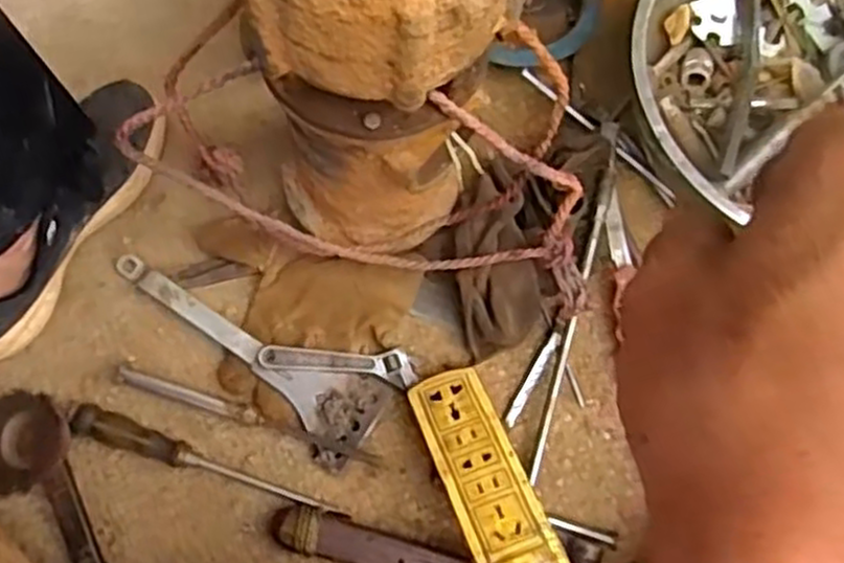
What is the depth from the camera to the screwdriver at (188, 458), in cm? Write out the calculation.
Edges: (68, 422), (346, 514)
True size parallel to the image plane ~ 24.0 cm
Size in the image = sqrt((346 - 68)**2 + (514 - 422)**2) = 293 px
Focal length ~ 800 px
Depth = focal length * true size / size in the image = 800 * 24.0 / 293 = 65.5 cm
